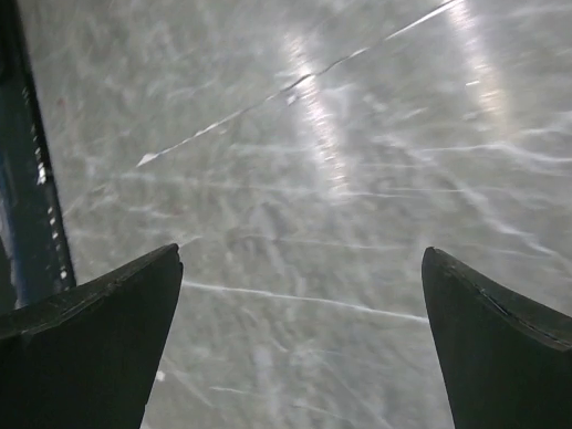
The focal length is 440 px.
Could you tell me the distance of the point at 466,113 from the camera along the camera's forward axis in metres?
0.252

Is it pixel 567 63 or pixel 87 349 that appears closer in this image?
pixel 87 349

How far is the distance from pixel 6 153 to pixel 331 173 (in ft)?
1.170

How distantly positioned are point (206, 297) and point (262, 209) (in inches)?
3.33

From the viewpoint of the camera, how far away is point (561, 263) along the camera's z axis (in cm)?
22.9

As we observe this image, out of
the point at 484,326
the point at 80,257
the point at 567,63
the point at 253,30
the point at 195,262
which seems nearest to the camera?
the point at 484,326

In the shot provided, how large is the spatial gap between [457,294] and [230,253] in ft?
0.780

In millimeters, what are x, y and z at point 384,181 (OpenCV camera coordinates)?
(63, -21, 275)

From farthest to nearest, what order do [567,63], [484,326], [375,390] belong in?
[375,390], [567,63], [484,326]

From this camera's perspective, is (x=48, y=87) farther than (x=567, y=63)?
Yes

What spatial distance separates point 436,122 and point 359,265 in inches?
4.07

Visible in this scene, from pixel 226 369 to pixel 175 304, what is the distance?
206mm

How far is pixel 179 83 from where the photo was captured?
354 mm

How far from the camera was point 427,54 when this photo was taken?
0.262m

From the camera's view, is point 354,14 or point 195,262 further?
point 195,262

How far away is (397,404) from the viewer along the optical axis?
0.891ft

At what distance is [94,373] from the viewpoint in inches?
3.79

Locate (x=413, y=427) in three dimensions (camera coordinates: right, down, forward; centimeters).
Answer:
(7.9, 13.3, 26.7)

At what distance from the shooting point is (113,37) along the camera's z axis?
39.0 centimetres

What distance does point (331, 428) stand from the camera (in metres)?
0.293

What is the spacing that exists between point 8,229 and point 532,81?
478 millimetres

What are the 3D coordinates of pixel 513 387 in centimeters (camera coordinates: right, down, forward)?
(4.2, 3.2, 7.8)

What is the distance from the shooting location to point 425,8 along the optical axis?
263 mm
